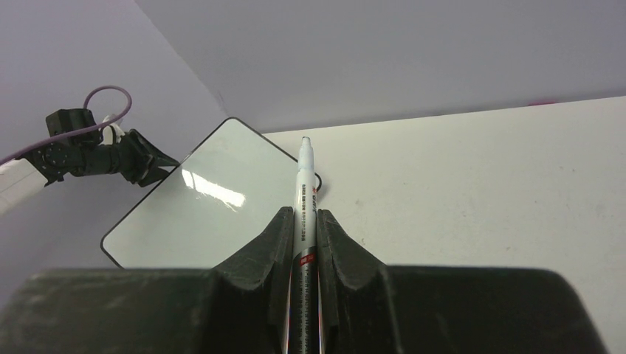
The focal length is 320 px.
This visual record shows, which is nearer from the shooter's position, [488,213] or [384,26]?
[488,213]

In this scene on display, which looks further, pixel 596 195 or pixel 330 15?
pixel 330 15

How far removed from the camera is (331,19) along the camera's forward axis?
670mm

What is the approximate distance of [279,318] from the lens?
0.262 feet

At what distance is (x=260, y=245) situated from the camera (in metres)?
0.096

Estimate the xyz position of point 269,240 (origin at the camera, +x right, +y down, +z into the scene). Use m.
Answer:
(-0.013, 0.020, 0.100)

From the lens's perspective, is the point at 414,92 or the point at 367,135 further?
the point at 367,135

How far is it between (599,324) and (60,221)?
93.7 cm

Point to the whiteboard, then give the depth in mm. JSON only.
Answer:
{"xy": [207, 213], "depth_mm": 713}

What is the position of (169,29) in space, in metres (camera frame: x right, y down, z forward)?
(-0.382, -0.399, 0.859)

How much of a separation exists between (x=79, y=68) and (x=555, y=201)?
0.974 metres

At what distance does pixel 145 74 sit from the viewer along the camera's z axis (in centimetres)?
84.0

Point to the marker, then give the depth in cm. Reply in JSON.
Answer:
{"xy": [304, 185], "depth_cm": 15.0}

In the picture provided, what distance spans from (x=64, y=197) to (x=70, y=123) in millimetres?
223

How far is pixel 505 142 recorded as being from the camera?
0.605m

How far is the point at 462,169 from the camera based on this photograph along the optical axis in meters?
0.609

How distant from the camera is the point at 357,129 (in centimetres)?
84.2

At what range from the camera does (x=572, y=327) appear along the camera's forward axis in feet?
0.097

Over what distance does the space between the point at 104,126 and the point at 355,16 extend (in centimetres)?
55.3
